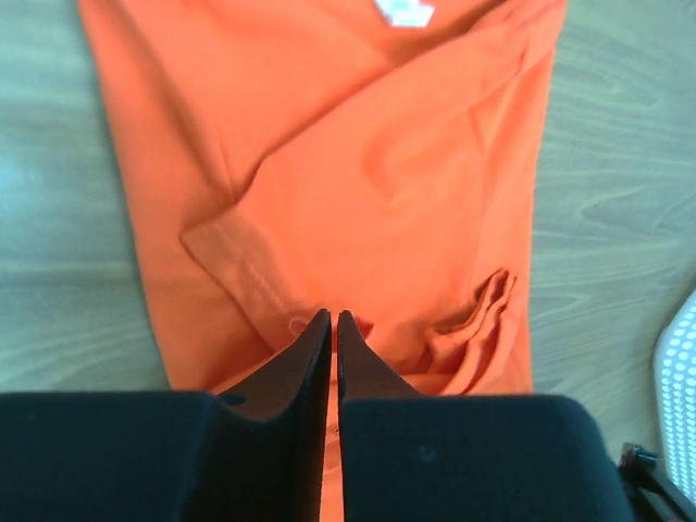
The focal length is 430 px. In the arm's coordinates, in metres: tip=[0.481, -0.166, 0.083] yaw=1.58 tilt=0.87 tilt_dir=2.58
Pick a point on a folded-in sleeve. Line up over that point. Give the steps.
Folded-in sleeve: pixel (234, 256)
Where the gripper would land: (282, 287)
Gap right in the image ≈ -0.020 m
Gap up in the image ≈ 0.016 m
Image right, in the arm's axes = (cos(yaw), sin(yaw)) = (cos(1.58), sin(1.58)) = (-0.009, 1.000)
Image up, in the arm's axes = (-sin(yaw), cos(yaw)) = (-1.000, -0.009)
Move = gap right × image right + gap up × image up = -0.020 × (-0.009, 1.000) + 0.016 × (-1.000, -0.009) = (-0.016, -0.020) m
New position = tip + move = (0.481, -0.166) + (-0.016, -0.020) = (0.465, -0.186) m
Length of the move = √((-0.016)² + (-0.020)²) = 0.026 m
Lined up before the move (within 0.02 m)? 0.026 ≥ 0.02, so no
